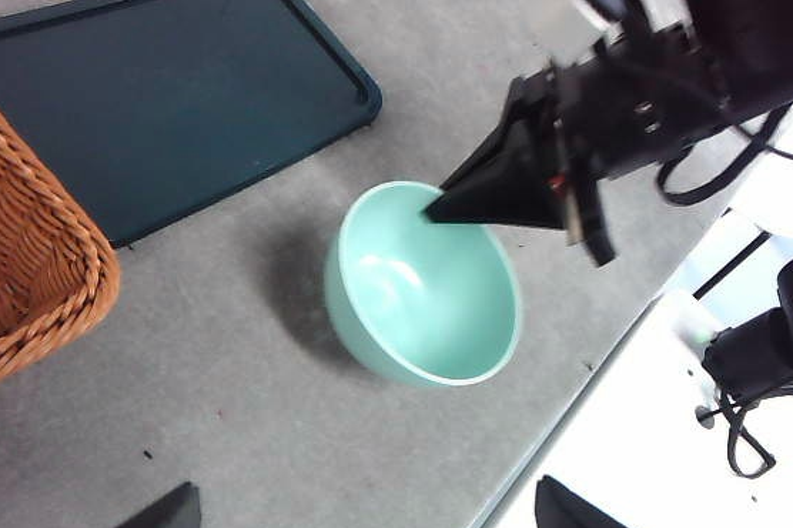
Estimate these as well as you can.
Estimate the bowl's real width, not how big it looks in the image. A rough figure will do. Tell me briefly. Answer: Somewhere near 12cm.
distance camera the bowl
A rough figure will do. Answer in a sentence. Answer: The depth is 42cm.
